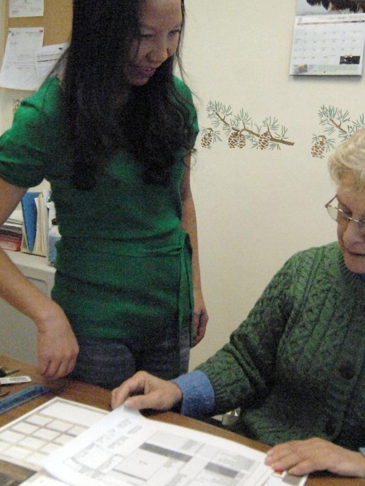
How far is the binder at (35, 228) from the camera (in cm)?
250.0
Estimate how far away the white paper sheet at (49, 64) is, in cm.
264.1
